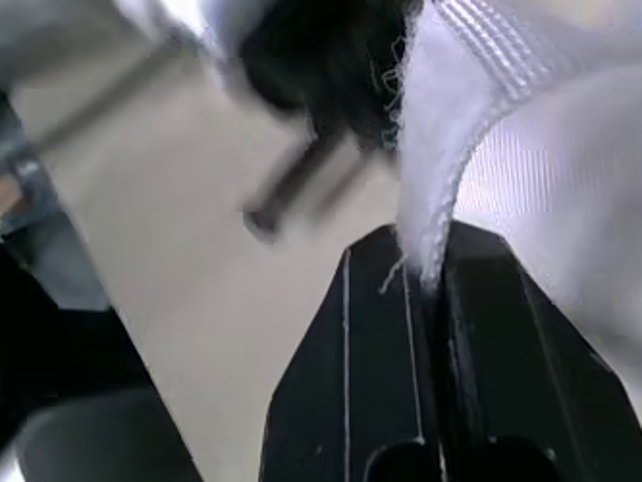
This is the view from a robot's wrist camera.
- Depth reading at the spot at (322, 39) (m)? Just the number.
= 0.210
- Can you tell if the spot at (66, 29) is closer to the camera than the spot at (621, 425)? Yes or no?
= No
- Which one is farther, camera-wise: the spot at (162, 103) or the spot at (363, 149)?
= spot at (162, 103)
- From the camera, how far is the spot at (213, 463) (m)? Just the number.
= 0.247
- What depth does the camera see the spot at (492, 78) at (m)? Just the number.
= 0.079
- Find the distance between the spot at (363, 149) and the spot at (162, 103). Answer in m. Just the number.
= 0.120
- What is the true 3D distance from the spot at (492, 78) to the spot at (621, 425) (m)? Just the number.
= 0.037
